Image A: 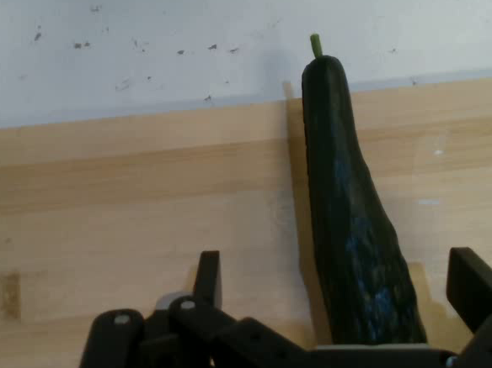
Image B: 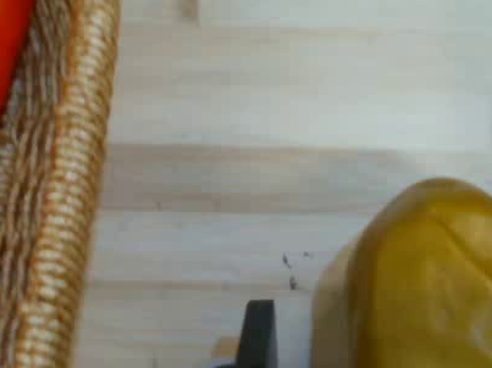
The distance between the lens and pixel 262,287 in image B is 247 millimeters.
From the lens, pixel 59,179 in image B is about 193 millimeters away.
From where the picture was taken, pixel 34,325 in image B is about 183 millimeters away.
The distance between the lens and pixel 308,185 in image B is 259 millimeters.
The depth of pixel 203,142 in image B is 266 millimeters.
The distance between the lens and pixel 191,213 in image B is 258 millimeters.
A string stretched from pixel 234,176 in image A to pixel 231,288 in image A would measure 53 millimeters.
